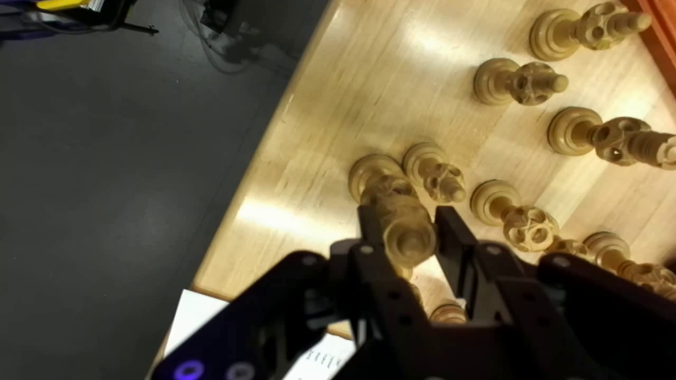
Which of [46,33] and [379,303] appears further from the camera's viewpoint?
[46,33]

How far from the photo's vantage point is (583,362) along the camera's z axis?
7.3 cm

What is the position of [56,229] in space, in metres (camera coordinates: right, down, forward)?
(-1.004, 0.140, 1.381)

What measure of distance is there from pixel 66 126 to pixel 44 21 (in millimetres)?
1122

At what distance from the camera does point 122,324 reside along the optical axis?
1.513 metres

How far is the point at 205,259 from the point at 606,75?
285 mm

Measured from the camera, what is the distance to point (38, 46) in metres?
1.184

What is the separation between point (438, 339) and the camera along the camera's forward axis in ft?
0.272

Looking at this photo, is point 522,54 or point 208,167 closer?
point 522,54

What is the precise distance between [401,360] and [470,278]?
0.066 metres

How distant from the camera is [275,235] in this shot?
26.5 centimetres

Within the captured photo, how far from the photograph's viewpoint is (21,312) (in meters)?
1.481

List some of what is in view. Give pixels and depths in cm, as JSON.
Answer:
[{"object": "worktop", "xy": [317, 142], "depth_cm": 24.6}]

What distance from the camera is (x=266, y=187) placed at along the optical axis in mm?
255

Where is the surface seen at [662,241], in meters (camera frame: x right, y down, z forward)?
(0.223, 0.036, 0.267)

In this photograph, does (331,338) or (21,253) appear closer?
(331,338)

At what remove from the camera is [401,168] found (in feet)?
0.821

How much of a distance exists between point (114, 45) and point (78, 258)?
0.778 m
